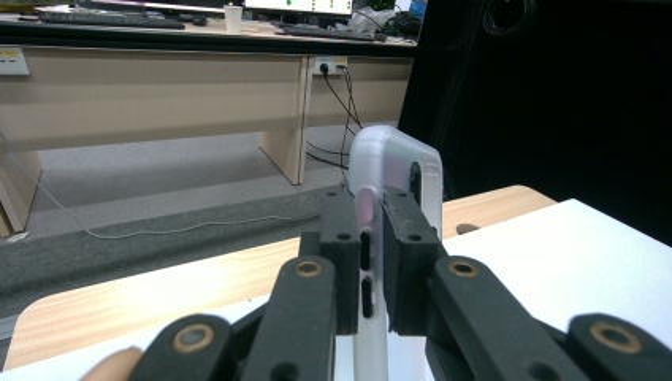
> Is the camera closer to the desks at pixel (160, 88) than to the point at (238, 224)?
Yep
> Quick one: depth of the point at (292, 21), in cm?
180.1 cm
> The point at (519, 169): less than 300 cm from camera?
Yep
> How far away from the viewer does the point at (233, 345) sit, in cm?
5.9 cm
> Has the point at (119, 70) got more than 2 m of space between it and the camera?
Nope
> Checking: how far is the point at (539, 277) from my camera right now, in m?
0.426 m
